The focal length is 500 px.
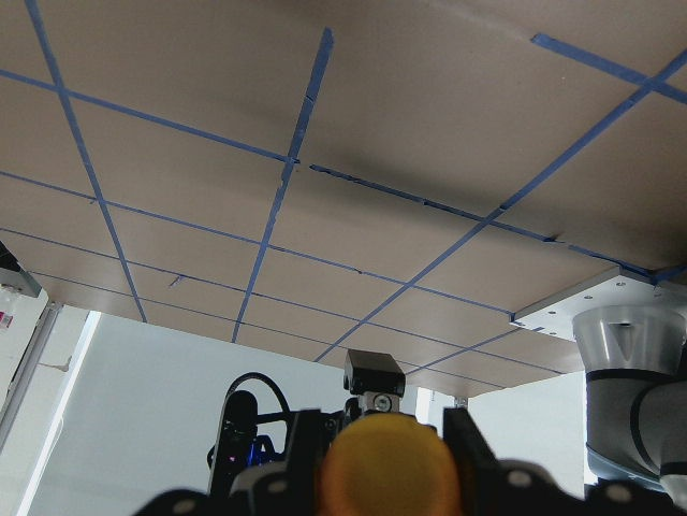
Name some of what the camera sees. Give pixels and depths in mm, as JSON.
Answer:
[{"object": "cap", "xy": [389, 468], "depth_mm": 131}]

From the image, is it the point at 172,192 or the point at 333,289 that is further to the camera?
the point at 333,289

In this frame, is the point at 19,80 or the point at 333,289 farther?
the point at 333,289

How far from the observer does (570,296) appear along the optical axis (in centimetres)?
70.9

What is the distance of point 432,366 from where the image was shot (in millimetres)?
1248

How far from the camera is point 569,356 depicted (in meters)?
0.989

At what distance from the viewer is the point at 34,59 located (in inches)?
18.44

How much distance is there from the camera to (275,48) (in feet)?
1.338

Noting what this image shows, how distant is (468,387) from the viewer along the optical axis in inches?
54.53

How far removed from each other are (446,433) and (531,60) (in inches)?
12.58

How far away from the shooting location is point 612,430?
0.645 meters

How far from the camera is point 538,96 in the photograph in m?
0.405

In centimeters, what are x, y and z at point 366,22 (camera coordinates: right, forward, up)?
(1.5, 36.9, 17.4)

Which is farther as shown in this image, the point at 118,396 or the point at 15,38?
the point at 118,396

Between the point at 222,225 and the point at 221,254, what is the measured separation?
11.0cm

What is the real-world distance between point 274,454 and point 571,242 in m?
0.442

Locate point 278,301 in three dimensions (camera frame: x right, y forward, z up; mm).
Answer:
(-134, 999, -87)

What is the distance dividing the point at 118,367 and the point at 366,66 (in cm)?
226.4
